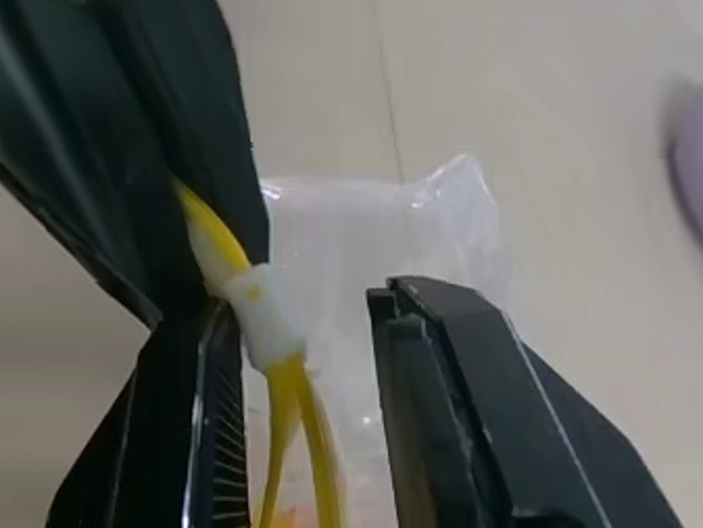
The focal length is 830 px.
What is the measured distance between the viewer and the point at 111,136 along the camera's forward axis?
0.299 feet

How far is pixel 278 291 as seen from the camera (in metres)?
0.096

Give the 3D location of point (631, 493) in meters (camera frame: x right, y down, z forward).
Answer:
(0.021, 0.017, 0.065)

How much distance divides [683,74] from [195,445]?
1.630 ft

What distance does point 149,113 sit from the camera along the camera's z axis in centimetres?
9.5

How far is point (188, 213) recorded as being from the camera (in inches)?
3.80

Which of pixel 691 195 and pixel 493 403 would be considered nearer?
pixel 493 403

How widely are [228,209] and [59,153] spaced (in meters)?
0.021

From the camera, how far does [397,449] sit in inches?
3.10

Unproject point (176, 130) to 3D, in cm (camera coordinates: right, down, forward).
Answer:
(-2.0, -1.6, 9.4)

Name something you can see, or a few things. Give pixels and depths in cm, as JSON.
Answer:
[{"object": "white slider", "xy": [263, 307], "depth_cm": 9.3}]

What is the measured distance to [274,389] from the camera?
0.092m

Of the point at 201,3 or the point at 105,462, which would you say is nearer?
the point at 105,462

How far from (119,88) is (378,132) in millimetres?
183

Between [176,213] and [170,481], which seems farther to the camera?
[176,213]

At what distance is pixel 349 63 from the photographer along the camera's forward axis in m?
0.271

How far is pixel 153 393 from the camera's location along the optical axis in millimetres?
74
